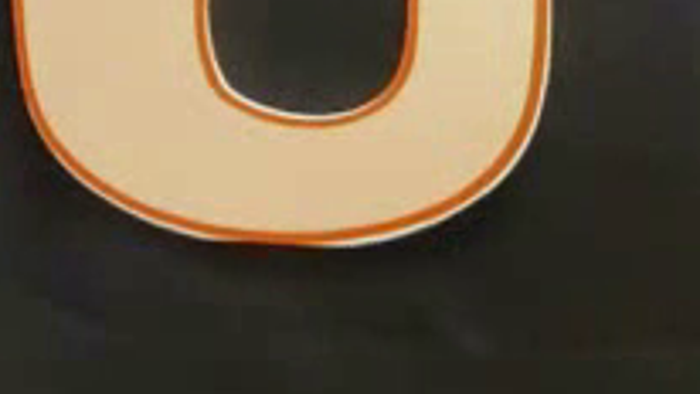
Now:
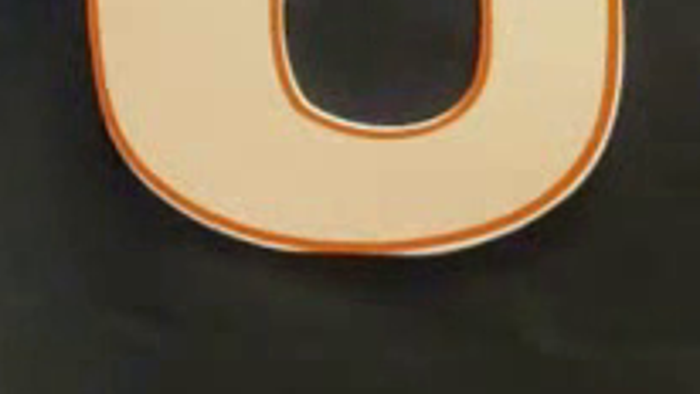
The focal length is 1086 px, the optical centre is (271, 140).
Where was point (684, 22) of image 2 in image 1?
[614, 16]
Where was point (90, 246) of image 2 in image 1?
[9, 229]
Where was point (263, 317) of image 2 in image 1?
[183, 307]
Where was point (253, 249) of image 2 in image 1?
[172, 237]
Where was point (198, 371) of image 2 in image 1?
[114, 361]
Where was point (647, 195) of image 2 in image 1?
[572, 193]
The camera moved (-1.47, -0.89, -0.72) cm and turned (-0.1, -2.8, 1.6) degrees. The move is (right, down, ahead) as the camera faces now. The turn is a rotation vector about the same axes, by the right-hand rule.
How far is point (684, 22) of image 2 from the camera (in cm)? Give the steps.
Match in image 1: (614, 16)
Lens distortion: too large to triangulate
Depth: about 51.6 cm
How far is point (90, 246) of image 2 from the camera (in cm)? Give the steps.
Match in image 1: (9, 229)
Lens distortion: too large to triangulate
Depth: about 63.1 cm
